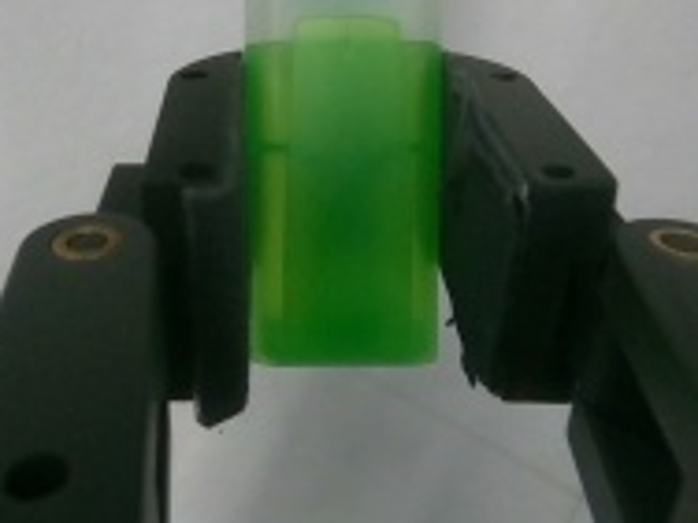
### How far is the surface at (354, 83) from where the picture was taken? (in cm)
about 8.7 cm

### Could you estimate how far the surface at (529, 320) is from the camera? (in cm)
about 8.3 cm

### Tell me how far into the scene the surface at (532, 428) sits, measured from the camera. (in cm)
about 16.1 cm

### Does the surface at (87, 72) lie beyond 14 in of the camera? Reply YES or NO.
NO

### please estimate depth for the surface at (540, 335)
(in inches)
about 3.3 in

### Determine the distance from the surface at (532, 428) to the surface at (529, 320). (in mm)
about 84 mm

